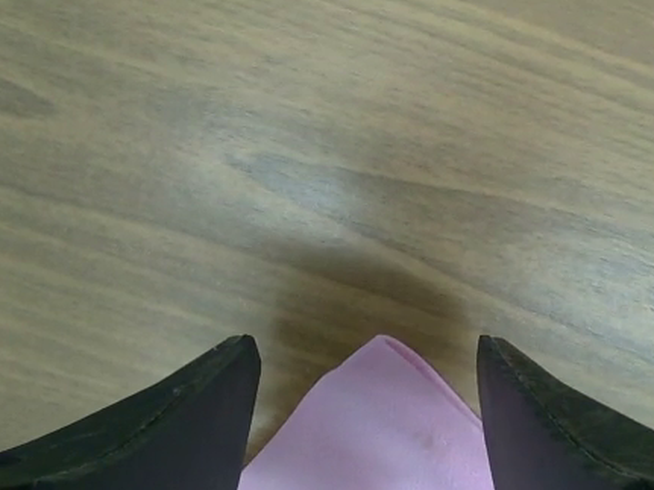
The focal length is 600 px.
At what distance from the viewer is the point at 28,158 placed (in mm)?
173

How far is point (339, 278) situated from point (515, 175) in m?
0.056

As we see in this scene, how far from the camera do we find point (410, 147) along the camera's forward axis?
161mm

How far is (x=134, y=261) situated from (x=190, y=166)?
0.103 ft

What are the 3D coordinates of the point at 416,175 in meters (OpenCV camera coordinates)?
(0.025, -0.019, 0.161)

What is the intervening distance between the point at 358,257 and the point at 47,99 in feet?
0.309

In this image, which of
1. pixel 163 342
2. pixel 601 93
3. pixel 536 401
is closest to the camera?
pixel 536 401

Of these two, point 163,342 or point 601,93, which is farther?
point 163,342

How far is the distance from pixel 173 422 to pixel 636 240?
0.129 meters

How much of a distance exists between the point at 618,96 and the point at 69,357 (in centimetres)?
17.0

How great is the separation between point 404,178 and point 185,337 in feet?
0.251

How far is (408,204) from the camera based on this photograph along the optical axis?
16.2 cm

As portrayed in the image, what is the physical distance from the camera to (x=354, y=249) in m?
0.165

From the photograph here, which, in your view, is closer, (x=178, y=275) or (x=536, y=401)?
(x=536, y=401)

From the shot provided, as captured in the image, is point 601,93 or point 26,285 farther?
point 26,285

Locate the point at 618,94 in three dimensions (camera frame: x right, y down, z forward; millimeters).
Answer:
(78, -40, 153)

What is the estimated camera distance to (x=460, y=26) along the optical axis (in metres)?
0.156

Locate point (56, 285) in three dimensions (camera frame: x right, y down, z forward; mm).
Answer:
(-76, 12, 176)

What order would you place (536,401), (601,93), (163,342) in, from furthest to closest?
(163,342) > (601,93) > (536,401)

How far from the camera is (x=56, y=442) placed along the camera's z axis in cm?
8.6

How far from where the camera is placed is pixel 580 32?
15.3 centimetres

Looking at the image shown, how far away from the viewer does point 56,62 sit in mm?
169

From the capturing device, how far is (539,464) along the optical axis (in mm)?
88
